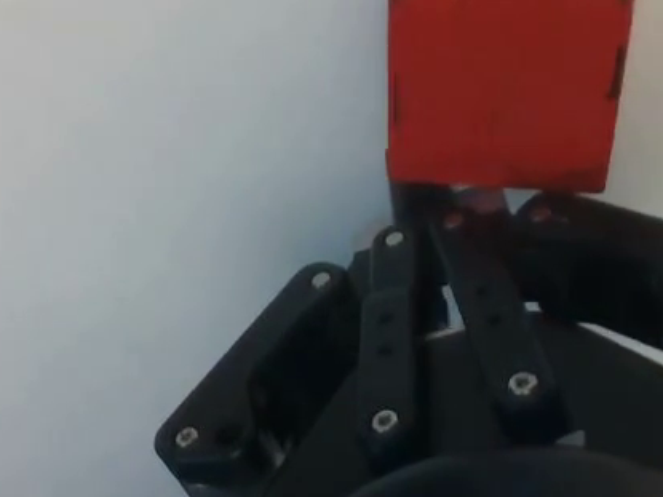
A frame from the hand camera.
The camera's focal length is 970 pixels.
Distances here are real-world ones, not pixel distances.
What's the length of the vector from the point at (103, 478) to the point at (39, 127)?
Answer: 0.176m
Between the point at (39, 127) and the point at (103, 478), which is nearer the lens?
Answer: the point at (39, 127)
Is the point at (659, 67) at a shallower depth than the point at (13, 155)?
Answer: yes
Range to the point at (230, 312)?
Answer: 0.347m
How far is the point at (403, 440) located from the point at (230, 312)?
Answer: 0.210m
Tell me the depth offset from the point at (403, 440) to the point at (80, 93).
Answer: 0.161m
